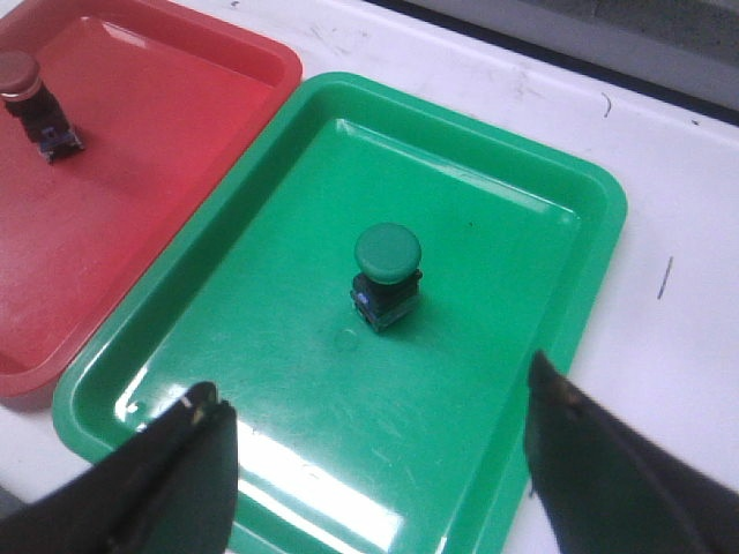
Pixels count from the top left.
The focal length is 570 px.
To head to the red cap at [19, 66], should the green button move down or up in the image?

Up

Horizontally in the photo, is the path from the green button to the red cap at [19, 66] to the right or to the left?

Left

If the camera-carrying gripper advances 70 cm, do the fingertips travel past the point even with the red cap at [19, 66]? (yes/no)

Yes

